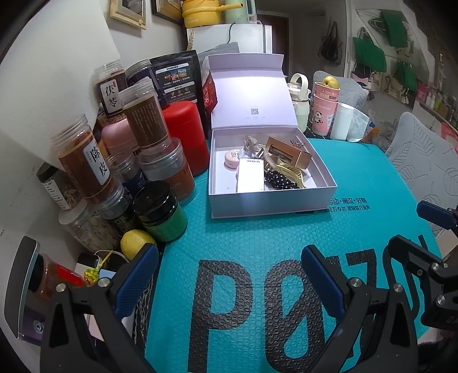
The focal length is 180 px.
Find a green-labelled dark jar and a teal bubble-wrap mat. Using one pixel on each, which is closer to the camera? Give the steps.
Green-labelled dark jar: pixel (160, 212), depth ≈ 23.5 cm
Teal bubble-wrap mat: pixel (258, 235), depth ≈ 27.6 cm
Compare the depths: 23.5 < 27.6
Closer: green-labelled dark jar
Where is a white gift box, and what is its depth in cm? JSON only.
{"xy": [269, 201], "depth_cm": 27.8}
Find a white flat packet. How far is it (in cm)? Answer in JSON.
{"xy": [250, 178], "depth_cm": 33.0}
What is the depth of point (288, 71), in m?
2.911
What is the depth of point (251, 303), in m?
0.201
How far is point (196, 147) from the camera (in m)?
0.348
